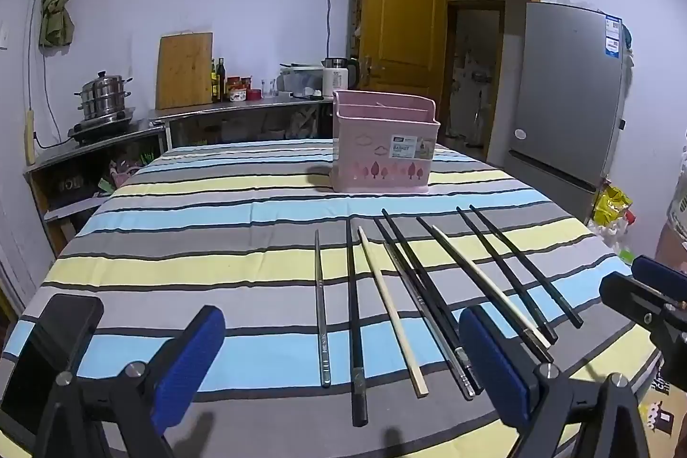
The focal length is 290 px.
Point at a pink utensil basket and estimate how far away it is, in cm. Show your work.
Pixel: (385, 134)
Edge pixels: (333, 141), (435, 144)
Size in pixels = √((435 − 333)² + (144 − 141)²) = 102 px
Real size ≈ 14.4 cm
Distance = focal length × real size ÷ size in pixels = 290 × 14.4 ÷ 102 = 40.9 cm
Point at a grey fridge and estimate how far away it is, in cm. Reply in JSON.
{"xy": [561, 145], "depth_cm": 95.8}
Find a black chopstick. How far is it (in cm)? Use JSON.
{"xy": [356, 340], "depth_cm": 19.3}
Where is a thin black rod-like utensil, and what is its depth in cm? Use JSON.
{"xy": [546, 329], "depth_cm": 19.1}
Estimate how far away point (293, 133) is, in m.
1.753
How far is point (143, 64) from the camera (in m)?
1.162
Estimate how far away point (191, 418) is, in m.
0.126
